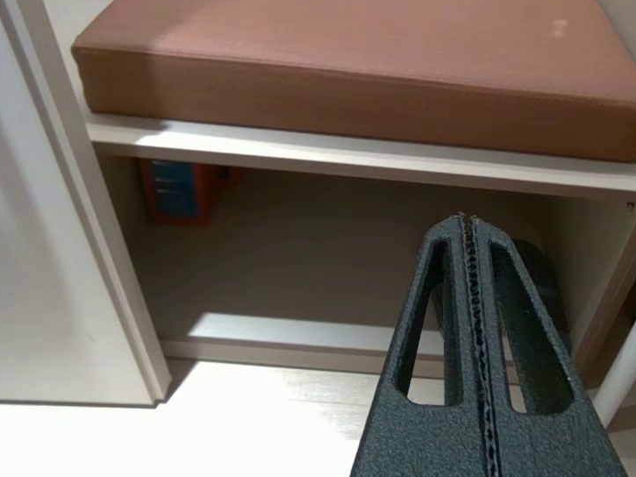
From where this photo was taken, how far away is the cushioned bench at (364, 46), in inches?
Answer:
27.0 in.
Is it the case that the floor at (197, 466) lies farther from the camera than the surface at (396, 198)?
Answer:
No.
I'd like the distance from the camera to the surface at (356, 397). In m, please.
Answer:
0.909 m.
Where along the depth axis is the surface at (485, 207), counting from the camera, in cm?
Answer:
113.8 cm.
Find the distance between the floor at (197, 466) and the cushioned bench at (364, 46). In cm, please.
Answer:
61.5 cm.
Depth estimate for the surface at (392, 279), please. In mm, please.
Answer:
1013 mm.
